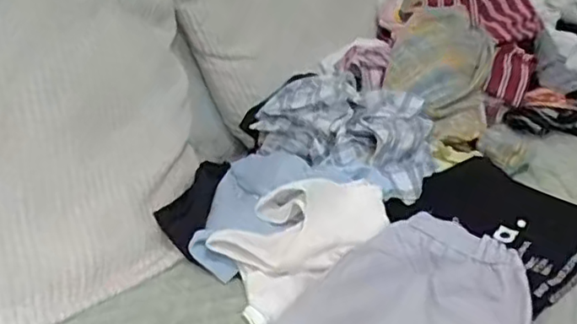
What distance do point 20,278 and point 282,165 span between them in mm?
426

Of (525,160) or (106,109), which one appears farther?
(525,160)

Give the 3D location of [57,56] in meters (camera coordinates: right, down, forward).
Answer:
(-0.307, -0.140, 0.820)

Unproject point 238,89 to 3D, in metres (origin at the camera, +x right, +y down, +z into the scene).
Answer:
(-0.098, -0.142, 1.196)

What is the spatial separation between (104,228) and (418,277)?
42.1 cm

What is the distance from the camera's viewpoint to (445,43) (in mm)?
1174

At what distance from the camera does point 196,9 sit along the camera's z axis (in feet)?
3.574

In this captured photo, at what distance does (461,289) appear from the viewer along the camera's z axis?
0.710 meters

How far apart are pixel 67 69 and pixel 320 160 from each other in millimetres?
414

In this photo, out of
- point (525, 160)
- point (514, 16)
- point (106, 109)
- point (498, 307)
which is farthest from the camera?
point (514, 16)

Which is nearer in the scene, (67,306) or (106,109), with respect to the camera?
(67,306)

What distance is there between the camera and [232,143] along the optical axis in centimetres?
125.6

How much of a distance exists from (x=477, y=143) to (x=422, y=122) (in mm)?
109

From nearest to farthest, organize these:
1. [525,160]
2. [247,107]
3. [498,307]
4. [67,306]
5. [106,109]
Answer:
[498,307] → [67,306] → [106,109] → [525,160] → [247,107]

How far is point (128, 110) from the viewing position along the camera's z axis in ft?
2.980

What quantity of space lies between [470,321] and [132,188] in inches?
19.39

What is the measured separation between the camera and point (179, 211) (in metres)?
0.885

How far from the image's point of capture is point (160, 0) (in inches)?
40.08

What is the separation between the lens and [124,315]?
785 mm

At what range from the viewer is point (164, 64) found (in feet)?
3.291

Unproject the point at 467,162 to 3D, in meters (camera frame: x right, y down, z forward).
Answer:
(0.289, 0.001, 0.991)

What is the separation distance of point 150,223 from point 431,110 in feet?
1.698

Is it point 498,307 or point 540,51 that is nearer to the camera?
point 498,307
